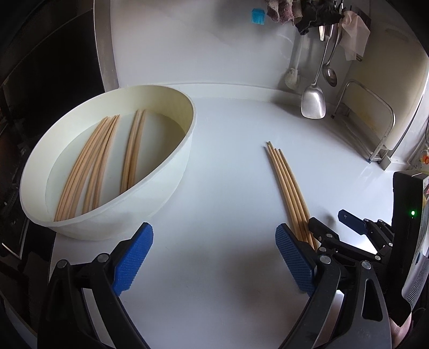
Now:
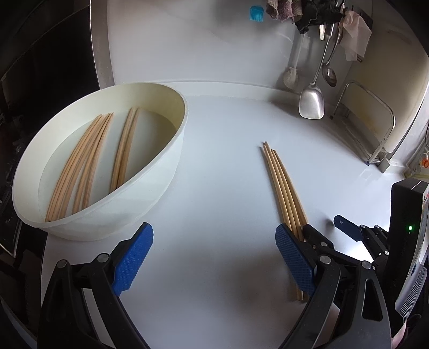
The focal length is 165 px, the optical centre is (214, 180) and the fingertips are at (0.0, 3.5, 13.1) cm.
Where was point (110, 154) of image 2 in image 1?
[118, 155]
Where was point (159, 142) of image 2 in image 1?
[167, 143]
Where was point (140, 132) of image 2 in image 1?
[148, 134]
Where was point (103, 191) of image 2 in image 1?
[114, 190]
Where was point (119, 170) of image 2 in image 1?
[129, 170]
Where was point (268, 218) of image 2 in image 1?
[274, 214]
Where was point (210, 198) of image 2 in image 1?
[218, 197]
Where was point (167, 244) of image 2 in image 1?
[173, 242]
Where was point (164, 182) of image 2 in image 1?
[174, 181]
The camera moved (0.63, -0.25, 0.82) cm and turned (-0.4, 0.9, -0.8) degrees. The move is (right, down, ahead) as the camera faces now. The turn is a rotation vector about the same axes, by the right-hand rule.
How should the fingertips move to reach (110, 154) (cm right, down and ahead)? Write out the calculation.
Same point in image 1: (118, 155)
Lens distortion: too large to triangulate
Depth by eye ~ 20.2 cm
Right of the camera ~ -15.1 cm
Down from the camera ~ -3.7 cm
From the fingertips = (right, down, depth) - fingertips = (-15.1, -3.7, 20.2) - (0.0, 3.5, 13.1) = (-15.1, -7.2, 7.1) cm
If I closed now, would that point be between the fingertips? no
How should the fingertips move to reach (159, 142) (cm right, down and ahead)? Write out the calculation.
Same point in image 1: (167, 143)
Lens distortion: small
With the camera's turn undone = (167, 143) rotated by (0.4, -0.9, 0.8) degrees = (165, 141)
Shift in x = 165 - 159 = 6 px, too small to triangulate
Depth by eye ~ 22.2 cm
Right of the camera ~ -7.9 cm
Down from the camera ~ -5.3 cm
From the fingertips = (right, down, depth) - fingertips = (-7.9, -5.3, 22.2) - (0.0, 3.5, 13.1) = (-7.9, -8.8, 9.1) cm
If I closed now, would that point be between the fingertips? no
